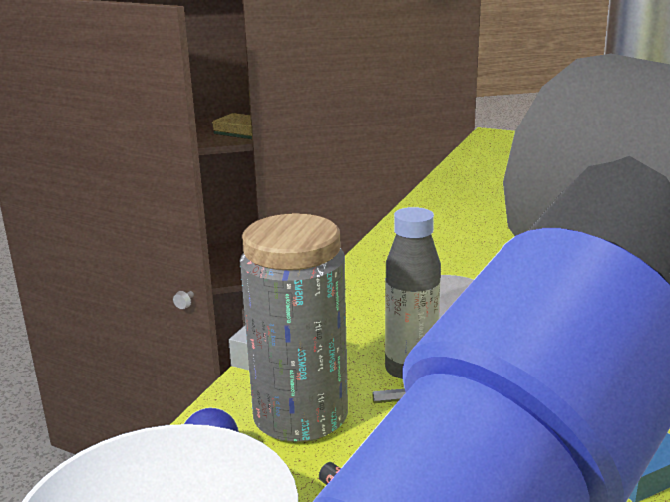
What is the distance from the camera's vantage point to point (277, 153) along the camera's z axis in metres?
1.449

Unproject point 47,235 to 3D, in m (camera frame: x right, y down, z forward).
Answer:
(-0.478, -0.026, 1.344)

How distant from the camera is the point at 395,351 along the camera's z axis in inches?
25.05

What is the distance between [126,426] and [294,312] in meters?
1.018

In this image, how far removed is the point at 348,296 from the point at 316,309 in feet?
0.833

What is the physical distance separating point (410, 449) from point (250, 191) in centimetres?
153.1

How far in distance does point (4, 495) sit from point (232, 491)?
113.4cm

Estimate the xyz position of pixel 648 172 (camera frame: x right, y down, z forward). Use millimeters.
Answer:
(102, -25, 254)

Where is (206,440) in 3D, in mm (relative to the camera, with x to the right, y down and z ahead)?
(-81, 121, 510)

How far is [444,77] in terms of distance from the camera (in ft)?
4.808

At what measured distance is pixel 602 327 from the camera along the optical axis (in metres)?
0.213

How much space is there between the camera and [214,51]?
1576 mm

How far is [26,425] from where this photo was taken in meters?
1.647

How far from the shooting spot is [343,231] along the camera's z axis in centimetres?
154.3

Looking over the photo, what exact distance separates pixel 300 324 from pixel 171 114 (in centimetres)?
66.7

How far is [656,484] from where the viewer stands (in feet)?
1.667

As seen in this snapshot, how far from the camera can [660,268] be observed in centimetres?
23.0

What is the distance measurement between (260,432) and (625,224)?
401mm
